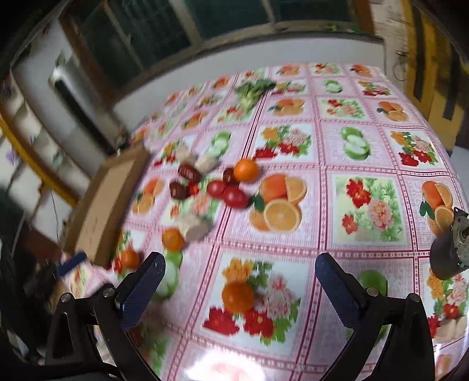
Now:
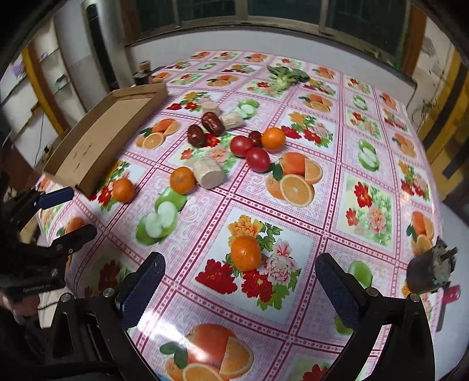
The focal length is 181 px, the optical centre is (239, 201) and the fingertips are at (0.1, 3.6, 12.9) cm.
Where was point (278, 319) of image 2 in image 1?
[284, 351]
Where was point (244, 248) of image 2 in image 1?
[231, 295]
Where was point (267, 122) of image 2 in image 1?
[241, 151]
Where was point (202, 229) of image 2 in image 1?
[200, 280]
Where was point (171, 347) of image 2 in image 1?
out of view
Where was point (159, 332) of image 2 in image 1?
[181, 373]
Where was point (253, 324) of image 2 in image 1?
[260, 359]
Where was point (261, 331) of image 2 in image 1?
[268, 364]
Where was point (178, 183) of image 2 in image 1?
[169, 244]
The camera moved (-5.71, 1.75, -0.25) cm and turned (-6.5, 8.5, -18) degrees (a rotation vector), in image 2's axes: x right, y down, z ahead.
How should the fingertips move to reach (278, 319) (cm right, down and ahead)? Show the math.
In image 1: (284, 351)
Lens distortion: too large to triangulate
Depth by eye ≈ 14.1 cm
Right of the camera ≈ 3.7 cm
Down from the camera ≈ 11.1 cm
From the fingertips = (right, down, depth) − fingertips = (3.7, 11.1, 14.1) − (0.1, 3.6, 12.9) = (3.6, 7.5, 1.2) cm
Would closing now pinch that exact spot? no
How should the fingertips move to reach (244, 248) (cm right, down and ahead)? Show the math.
In image 1: (231, 295)
Lens distortion: large, but it has little effect on this depth
Without the rotation = (231, 295) rotated by (6.5, -8.5, 18) degrees = (180, 262)
Shift in x = 180 − 244 = -64 px
Pixels from centre = 180 − 239 = -59 px
Depth = (focal length × move right − pixels from centre × move ahead) ÷ shift = (181 × (-5.71) − (-59) × (-0.25)) ÷ (-64) = (-1033.51 − 14.75) ÷ (-64) = -1048.26 ÷ (-64) = 16.4 cm
Right of the camera = (x − centre x) × depth ÷ focal length = (244 − 239) × 16.4 ÷ 181 = 0.5 cm
Down from the camera = (y − centre y) × depth ÷ focal length = (248 − 201) × 16.4 ÷ 181 = 4.3 cm
From the fingertips = (right, down, depth) − fingertips = (0.5, 4.3, 16.4) − (0.1, 3.6, 12.9) = (0.4, 0.7, 3.5) cm
Would closing now pinch that exact spot? no
